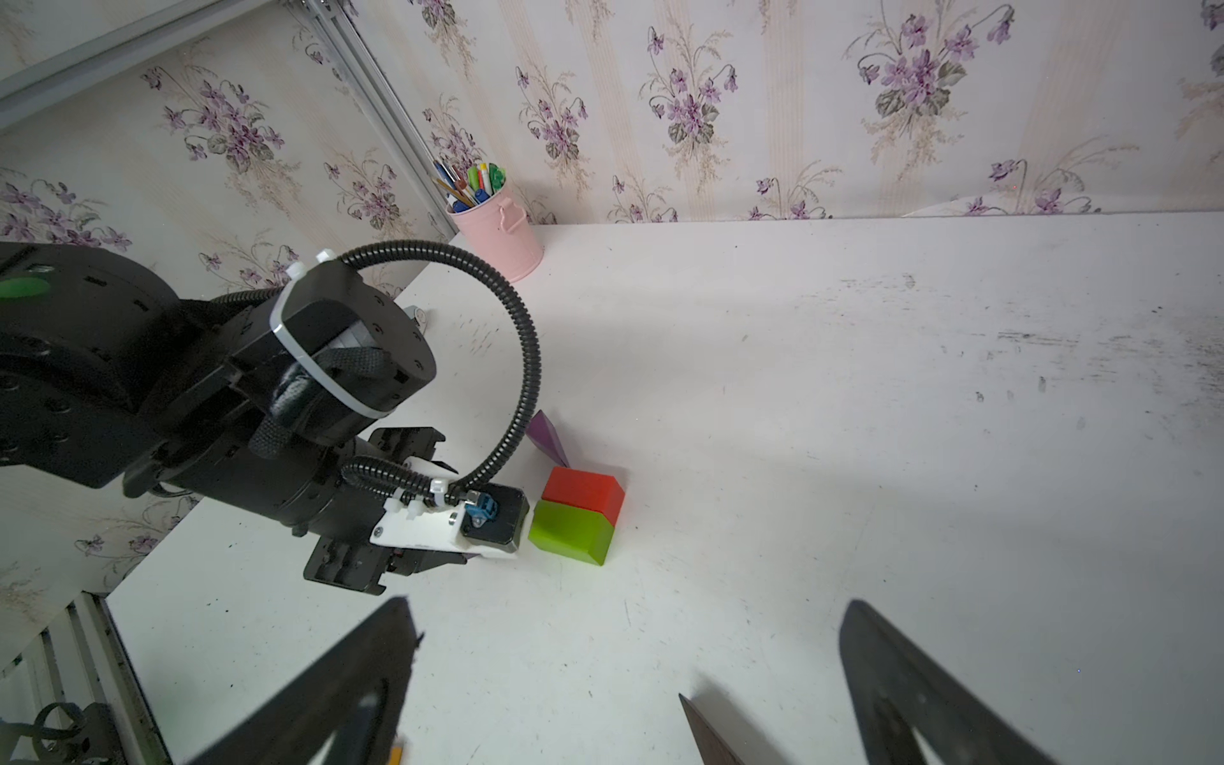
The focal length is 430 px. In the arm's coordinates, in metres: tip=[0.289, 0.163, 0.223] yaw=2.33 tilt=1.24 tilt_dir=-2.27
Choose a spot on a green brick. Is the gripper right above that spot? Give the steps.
Green brick: at (571, 532)
Going straight down, the gripper lands at: (742, 743)
Gap right in the image ≈ -0.101 m
Gap up in the image ≈ 0.118 m
Image right, in the arm's axes = (cos(yaw), sin(yaw)) = (cos(2.33), sin(2.33)) = (-0.688, 0.725)
Image up, in the arm's axes = (-sin(yaw), cos(yaw)) = (-0.725, -0.688)
Move = gap right × image right + gap up × image up = -0.101 × (-0.688, 0.725) + 0.118 × (-0.725, -0.688) = (-0.016, -0.154) m
New position = tip + move = (0.289, 0.163) + (-0.016, -0.154) = (0.273, 0.009) m
Distance to move = √((-0.016)² + (-0.154)²) = 0.155 m
Lined up (within 0.02 m)? 0.155 ≥ 0.02, so no
